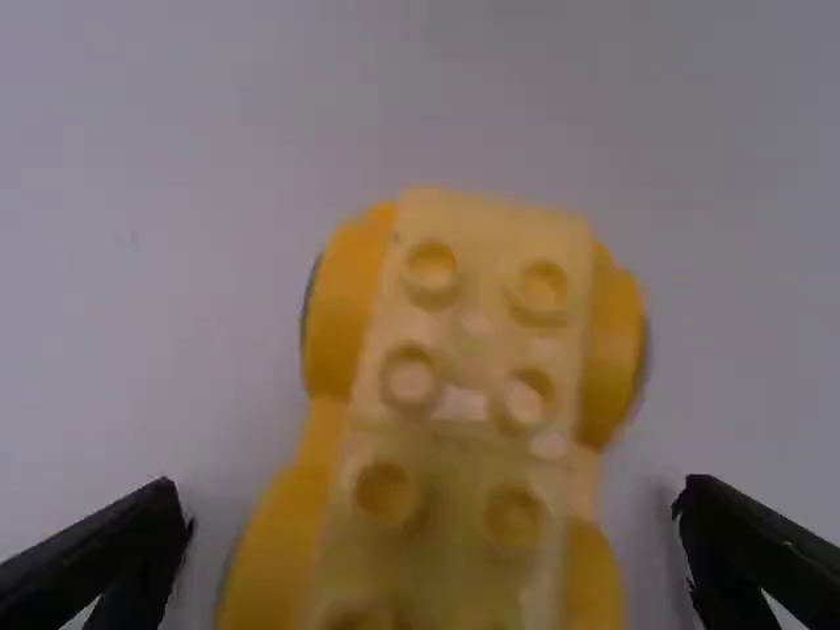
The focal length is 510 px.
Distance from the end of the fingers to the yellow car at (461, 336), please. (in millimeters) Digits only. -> 37
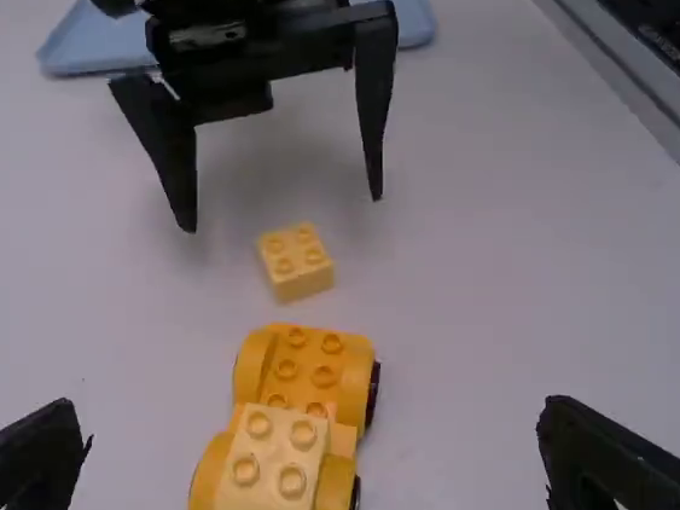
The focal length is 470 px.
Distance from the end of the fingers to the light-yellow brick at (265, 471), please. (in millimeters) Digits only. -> 75
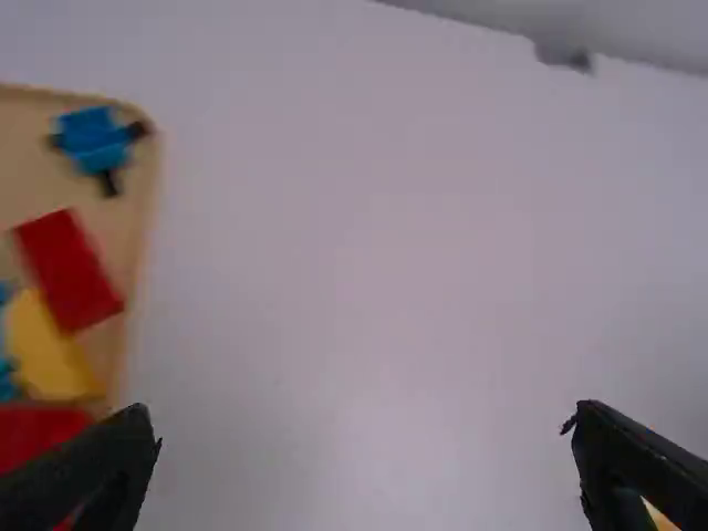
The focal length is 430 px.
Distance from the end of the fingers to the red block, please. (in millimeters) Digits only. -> 222
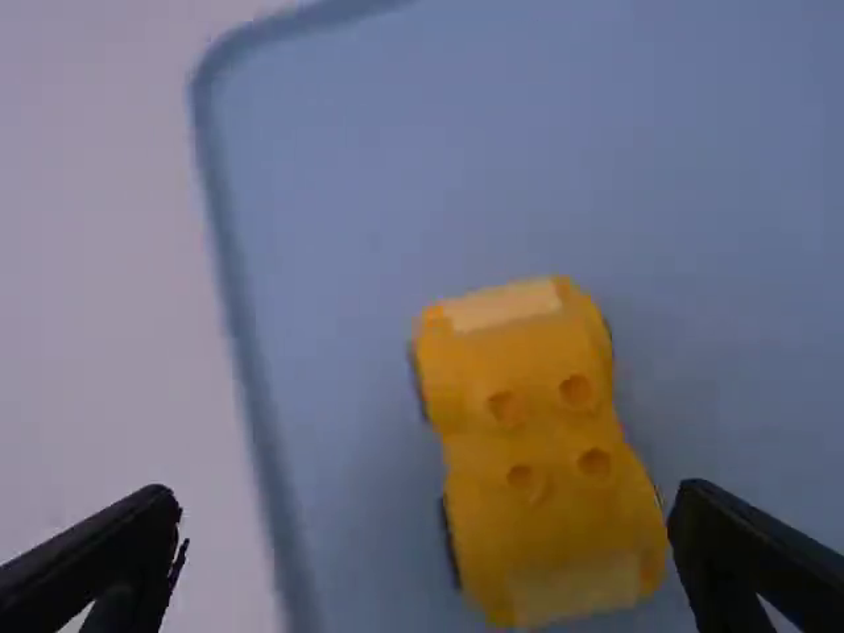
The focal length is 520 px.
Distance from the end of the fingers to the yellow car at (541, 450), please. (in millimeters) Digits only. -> 42
